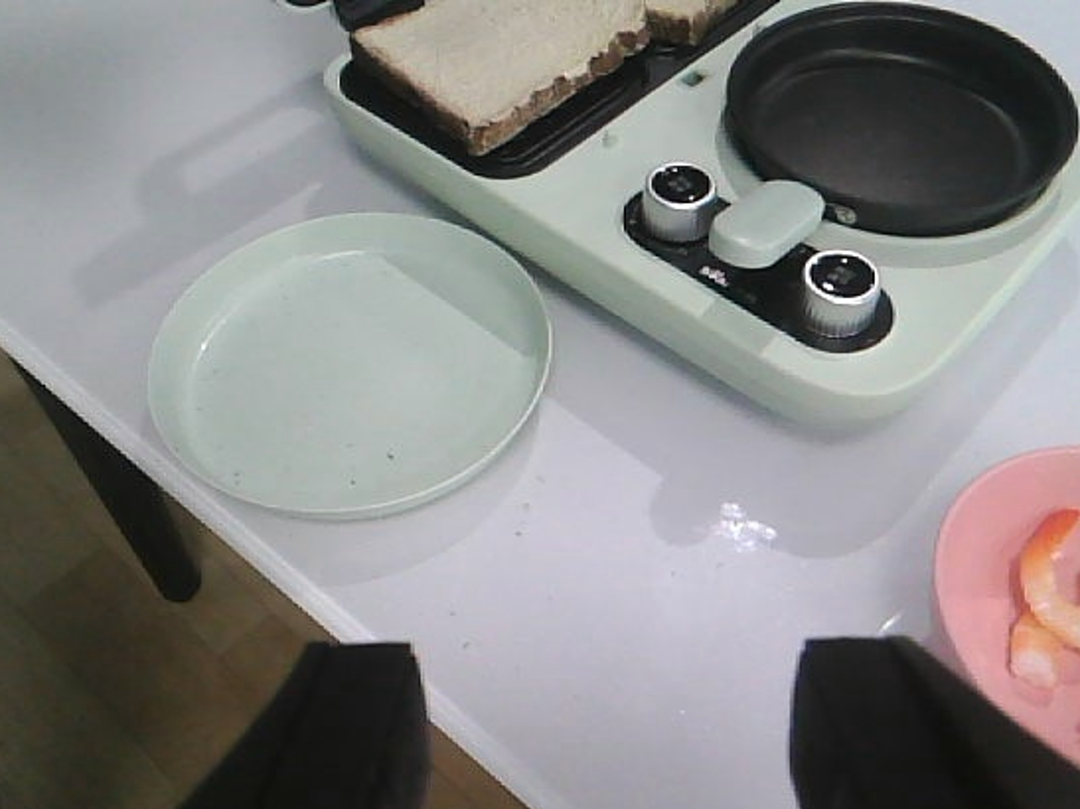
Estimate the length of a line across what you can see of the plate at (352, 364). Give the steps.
True span ≈ 18.4 cm
Edges: (151, 366), (547, 366)
Span in pixels = 547 − 151 = 396 px
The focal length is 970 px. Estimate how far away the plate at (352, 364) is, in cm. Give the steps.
Depth = focal length × true span ÷ span in pixels = 970 × 18.4 ÷ 396 = 45.1 cm
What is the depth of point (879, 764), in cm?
9.0
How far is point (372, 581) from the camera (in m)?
0.408
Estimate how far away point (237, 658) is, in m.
1.285
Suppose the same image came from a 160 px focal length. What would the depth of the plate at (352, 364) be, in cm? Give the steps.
Depth = focal length × true span ÷ span in pixels = 160 × 18.4 ÷ 396 = 7.4 cm
